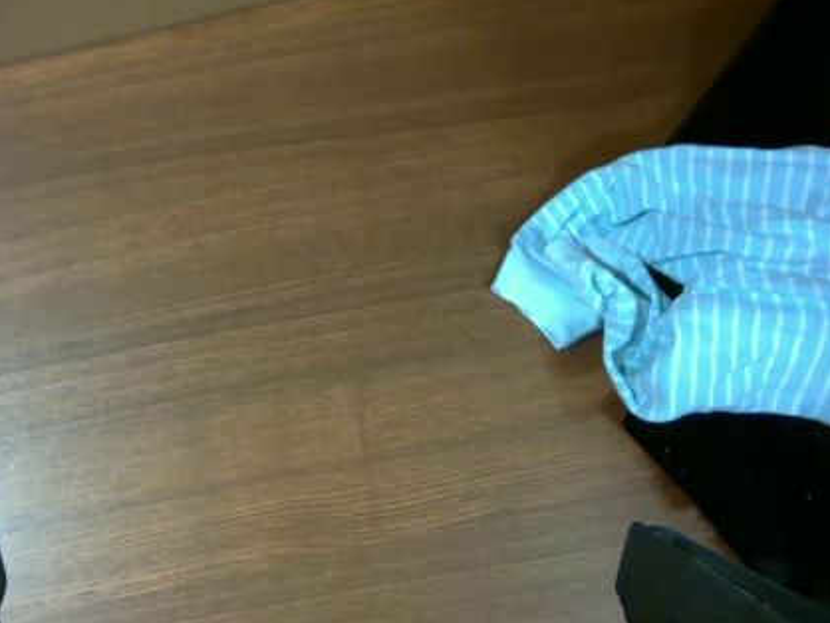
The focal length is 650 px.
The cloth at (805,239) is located 14.1 inches from the end effector's fingertips.
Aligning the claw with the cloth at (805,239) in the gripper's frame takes 9.9 inches right and 1.3 inches down.
